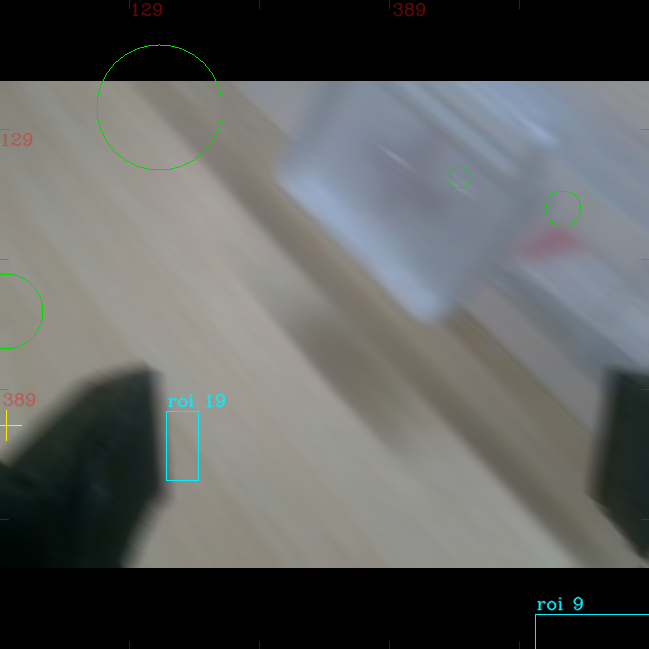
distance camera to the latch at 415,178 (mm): 162
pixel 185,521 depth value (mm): 190
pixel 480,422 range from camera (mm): 205
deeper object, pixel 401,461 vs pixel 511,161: pixel 401,461
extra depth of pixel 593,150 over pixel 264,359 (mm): 42
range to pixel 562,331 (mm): 213
